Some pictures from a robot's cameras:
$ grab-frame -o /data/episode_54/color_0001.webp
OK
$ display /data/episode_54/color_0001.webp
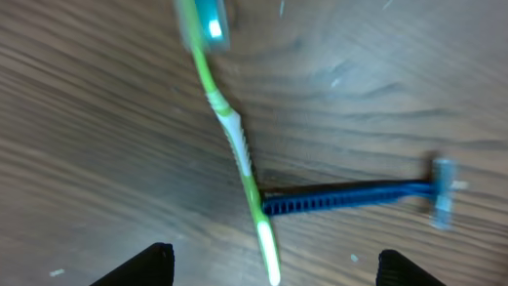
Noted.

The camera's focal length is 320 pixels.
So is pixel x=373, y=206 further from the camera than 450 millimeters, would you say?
no
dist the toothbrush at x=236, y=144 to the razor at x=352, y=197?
77 millimeters
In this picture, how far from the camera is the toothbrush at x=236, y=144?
183 millimeters
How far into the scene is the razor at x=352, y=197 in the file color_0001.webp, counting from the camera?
187 millimeters
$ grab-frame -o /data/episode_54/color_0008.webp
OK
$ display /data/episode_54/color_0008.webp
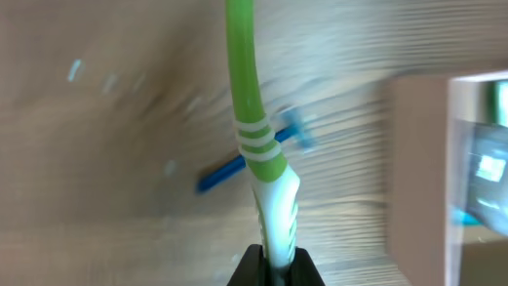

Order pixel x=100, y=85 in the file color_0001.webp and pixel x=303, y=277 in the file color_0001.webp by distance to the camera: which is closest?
pixel x=100, y=85 in the file color_0001.webp
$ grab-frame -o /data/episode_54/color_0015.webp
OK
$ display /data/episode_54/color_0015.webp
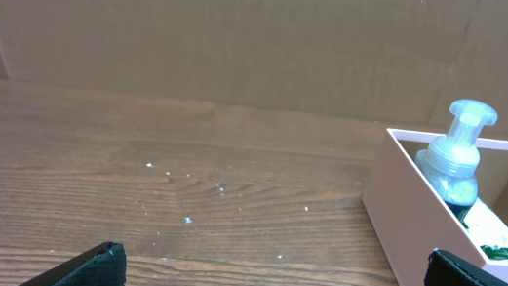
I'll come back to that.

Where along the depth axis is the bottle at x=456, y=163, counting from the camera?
260 millimeters
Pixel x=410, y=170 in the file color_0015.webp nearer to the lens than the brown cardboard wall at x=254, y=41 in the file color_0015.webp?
yes
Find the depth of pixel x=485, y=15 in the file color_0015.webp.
521 millimeters
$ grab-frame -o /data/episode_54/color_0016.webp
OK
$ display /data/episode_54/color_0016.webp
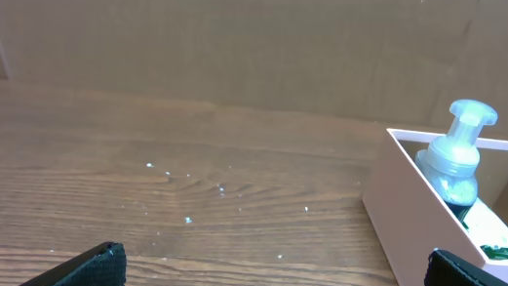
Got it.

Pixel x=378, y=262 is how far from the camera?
311 millimeters
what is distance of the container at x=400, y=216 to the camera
293 millimeters
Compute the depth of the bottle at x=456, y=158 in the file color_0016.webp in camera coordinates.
261 millimeters
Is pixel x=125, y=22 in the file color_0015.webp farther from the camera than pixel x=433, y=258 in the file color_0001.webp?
yes
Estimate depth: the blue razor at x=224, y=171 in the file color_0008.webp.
295 millimeters
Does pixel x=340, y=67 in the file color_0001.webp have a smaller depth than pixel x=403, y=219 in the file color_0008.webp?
yes
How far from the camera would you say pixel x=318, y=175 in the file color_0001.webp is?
194 millimeters
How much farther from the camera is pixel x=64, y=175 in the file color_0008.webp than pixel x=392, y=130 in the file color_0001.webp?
113 millimeters
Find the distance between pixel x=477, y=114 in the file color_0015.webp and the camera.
246 millimeters
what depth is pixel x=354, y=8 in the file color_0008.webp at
271 millimeters
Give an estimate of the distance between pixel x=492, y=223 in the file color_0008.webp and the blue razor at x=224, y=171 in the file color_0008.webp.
209 millimeters
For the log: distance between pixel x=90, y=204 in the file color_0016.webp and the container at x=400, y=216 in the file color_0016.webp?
319 millimeters
